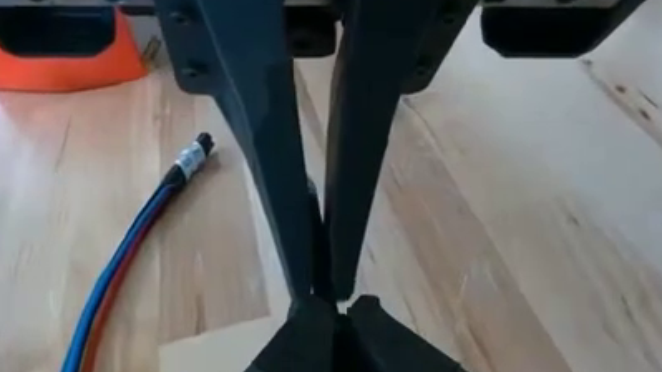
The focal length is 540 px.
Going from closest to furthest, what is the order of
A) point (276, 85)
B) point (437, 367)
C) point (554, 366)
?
point (437, 367)
point (276, 85)
point (554, 366)

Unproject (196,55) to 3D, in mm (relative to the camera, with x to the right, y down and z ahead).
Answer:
(-36, -34, 141)

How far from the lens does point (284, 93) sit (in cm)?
12.0

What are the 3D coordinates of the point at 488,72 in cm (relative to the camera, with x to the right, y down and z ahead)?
(8.1, -5.9, 29.4)

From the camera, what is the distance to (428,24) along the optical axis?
125mm

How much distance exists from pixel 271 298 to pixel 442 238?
0.071 metres

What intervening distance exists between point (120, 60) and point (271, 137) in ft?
0.925

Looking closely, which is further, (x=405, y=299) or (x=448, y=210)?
(x=448, y=210)

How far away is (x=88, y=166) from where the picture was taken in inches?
11.65

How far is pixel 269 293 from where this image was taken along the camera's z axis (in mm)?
207

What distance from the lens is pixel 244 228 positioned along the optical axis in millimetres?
236

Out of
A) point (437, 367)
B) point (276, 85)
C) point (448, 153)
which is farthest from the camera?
point (448, 153)

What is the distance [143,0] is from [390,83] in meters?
0.071

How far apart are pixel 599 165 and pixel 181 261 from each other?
17.9 cm

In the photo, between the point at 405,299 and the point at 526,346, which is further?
the point at 405,299

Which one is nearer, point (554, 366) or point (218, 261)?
point (554, 366)

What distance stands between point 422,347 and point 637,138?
20.0 cm

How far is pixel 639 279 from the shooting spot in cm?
18.6

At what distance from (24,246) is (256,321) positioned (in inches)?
5.46

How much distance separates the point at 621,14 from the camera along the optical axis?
0.161 meters

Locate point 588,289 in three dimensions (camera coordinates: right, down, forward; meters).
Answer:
(0.086, 0.035, 0.186)

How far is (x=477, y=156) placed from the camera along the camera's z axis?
246 mm

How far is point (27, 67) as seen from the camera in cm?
36.8
